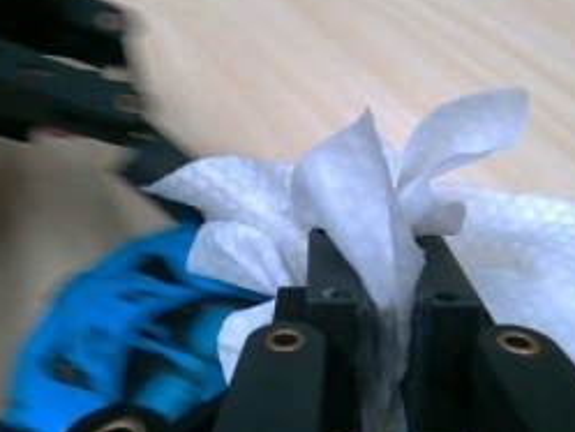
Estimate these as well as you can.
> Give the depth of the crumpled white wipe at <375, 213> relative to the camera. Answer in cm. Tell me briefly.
The depth of the crumpled white wipe at <375, 213> is 8.4 cm.
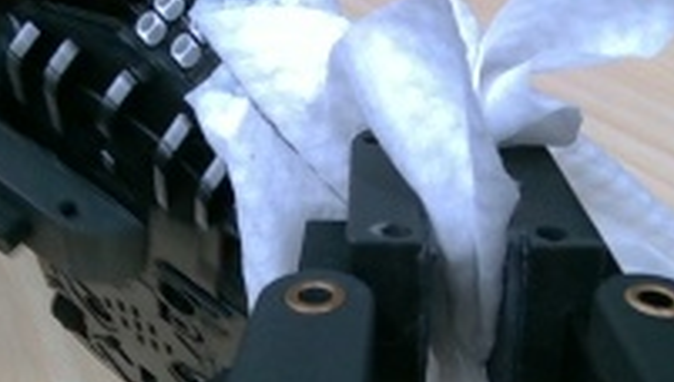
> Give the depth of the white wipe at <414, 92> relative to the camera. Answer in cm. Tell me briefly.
The depth of the white wipe at <414, 92> is 8.7 cm.
